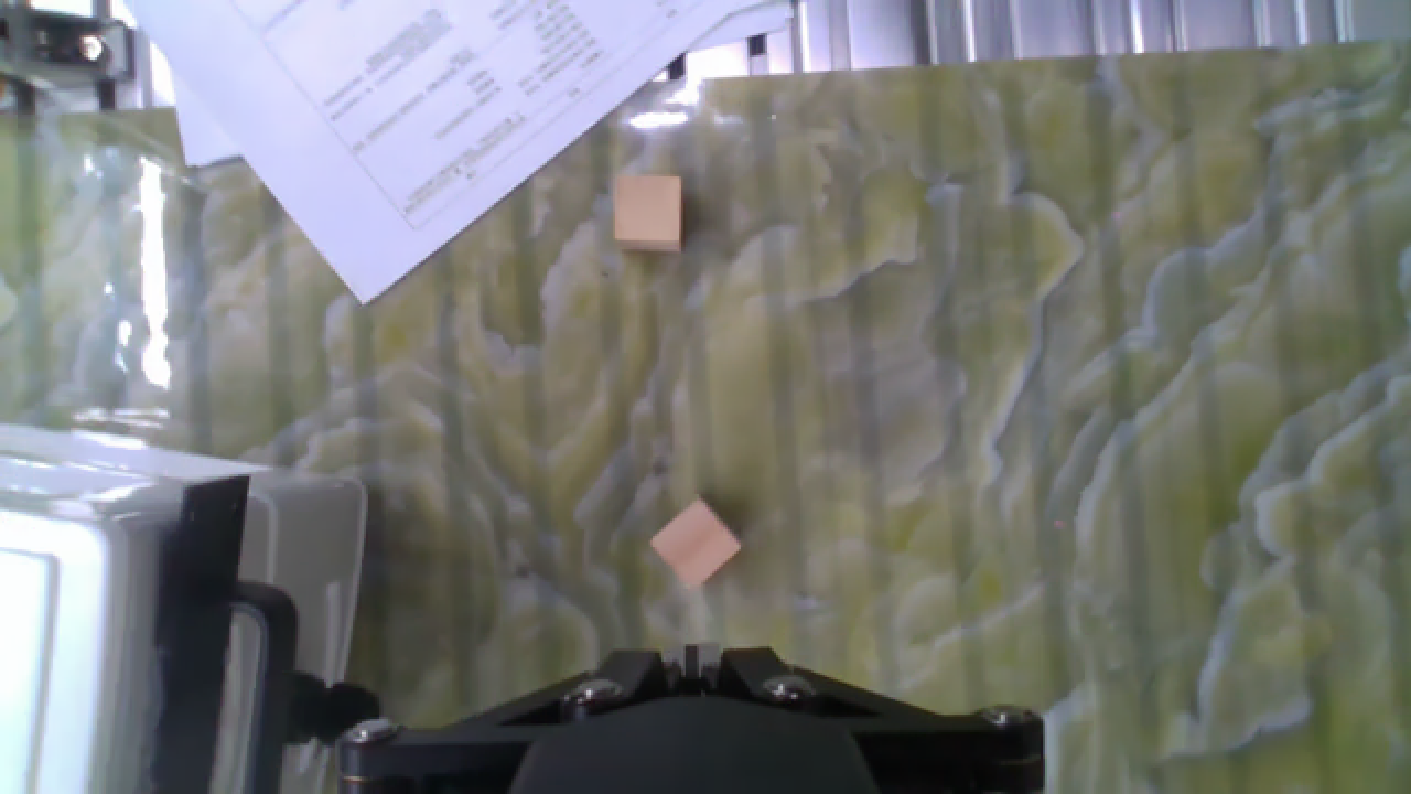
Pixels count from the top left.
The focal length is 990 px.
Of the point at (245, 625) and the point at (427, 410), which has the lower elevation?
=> The point at (427, 410)
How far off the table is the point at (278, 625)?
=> 15.8 cm
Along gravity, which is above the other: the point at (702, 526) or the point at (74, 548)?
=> The point at (74, 548)
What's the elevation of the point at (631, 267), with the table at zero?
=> 0.0 cm
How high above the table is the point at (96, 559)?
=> 20.0 cm
